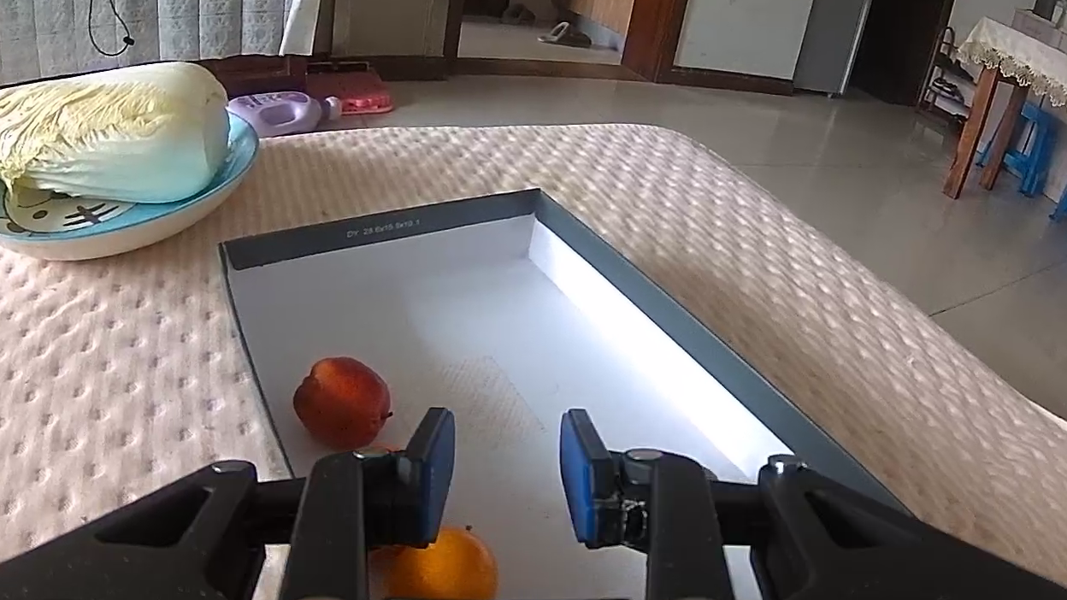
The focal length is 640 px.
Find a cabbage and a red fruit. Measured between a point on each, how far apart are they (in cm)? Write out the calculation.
Cabbage: at (132, 134), depth ≈ 30.5 cm
Red fruit: at (340, 401), depth ≈ 21.5 cm
Difference in the image plane ≈ 19.4 cm
Depth difference = 30.5 - 21.5 = 9.0 cm
Total distance = √(difference in the image plane² + depth difference²) = √(19.4² + 9.0²) = 21.4 cm
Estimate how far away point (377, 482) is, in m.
0.105
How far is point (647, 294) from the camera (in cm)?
28.2
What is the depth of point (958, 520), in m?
0.227
